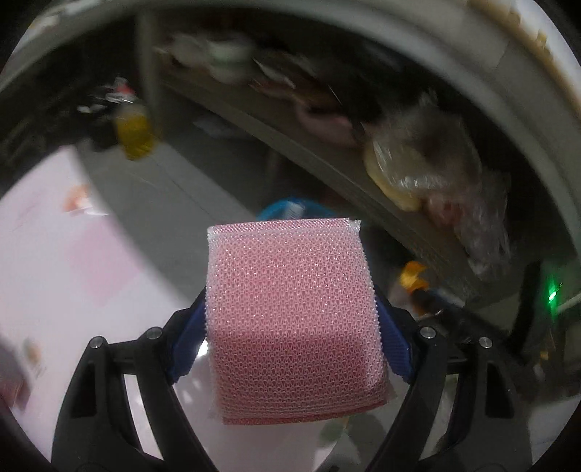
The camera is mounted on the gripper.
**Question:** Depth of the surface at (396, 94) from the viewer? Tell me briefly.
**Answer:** The surface at (396, 94) is at a depth of 54.7 cm.

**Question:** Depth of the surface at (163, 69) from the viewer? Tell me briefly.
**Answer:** The surface at (163, 69) is at a depth of 58.6 cm.

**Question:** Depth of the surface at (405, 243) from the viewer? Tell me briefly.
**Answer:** The surface at (405, 243) is at a depth of 47.0 cm.

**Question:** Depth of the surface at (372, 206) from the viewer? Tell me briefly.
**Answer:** The surface at (372, 206) is at a depth of 47.1 cm.

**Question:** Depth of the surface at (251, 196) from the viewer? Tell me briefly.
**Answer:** The surface at (251, 196) is at a depth of 83.6 cm.

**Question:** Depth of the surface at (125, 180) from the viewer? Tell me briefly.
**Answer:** The surface at (125, 180) is at a depth of 74.3 cm.

